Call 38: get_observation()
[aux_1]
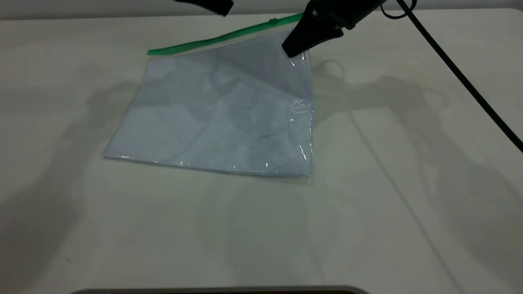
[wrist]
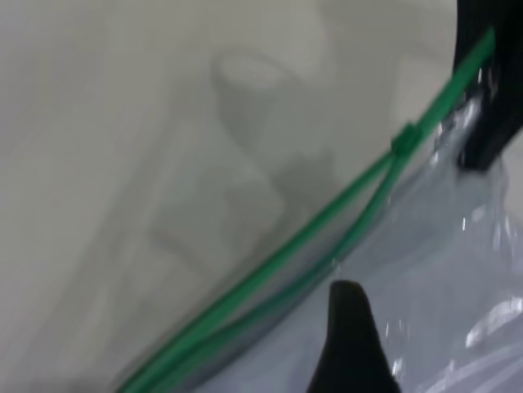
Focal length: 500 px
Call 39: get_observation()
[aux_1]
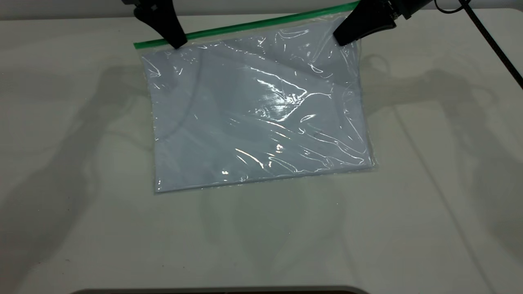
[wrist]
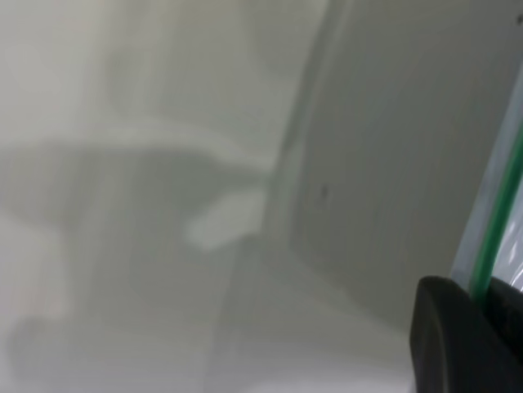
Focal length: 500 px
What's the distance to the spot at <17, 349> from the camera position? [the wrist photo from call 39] about 20.5 centimetres
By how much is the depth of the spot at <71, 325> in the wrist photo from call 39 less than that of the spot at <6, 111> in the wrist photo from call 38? 8.9 centimetres
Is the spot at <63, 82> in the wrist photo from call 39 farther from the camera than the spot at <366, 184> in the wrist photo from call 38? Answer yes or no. no
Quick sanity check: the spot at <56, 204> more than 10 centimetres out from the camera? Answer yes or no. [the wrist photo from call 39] yes
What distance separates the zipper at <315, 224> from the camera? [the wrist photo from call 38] about 32.9 centimetres
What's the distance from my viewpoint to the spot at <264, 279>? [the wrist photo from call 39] about 23.3 centimetres
